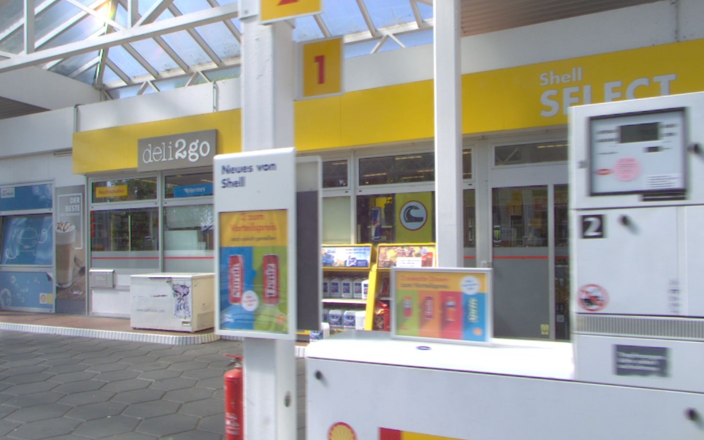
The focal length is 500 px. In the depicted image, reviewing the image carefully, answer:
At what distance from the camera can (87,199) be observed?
10292mm

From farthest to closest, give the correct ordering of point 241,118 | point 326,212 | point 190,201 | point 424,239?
point 190,201 → point 424,239 → point 326,212 → point 241,118

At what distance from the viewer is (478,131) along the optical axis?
6.93m

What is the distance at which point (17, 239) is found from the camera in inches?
445

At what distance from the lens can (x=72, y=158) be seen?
10.5m

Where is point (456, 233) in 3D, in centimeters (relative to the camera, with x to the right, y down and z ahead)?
(132, 16, 636)

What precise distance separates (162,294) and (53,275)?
13.4 feet

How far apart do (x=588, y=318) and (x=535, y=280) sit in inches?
96.9

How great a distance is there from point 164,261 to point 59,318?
2.56 meters

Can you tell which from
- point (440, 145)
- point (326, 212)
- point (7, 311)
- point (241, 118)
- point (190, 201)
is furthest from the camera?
point (7, 311)

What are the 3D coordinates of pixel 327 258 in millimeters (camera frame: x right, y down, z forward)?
(-131, 194, 2604)

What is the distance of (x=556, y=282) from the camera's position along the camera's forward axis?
6.75 m

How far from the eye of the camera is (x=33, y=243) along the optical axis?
11082 millimetres

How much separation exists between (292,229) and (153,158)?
7689 mm

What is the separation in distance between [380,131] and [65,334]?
637 cm

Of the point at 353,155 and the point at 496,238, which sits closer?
the point at 496,238

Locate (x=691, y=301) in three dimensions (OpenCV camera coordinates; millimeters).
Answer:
(1107, 257, 1647)

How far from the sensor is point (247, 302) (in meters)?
8.65

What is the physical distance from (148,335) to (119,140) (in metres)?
3.82

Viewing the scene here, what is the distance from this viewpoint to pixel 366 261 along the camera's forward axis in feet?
23.0

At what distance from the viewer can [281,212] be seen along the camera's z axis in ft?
7.89

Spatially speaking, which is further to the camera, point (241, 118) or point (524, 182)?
point (524, 182)
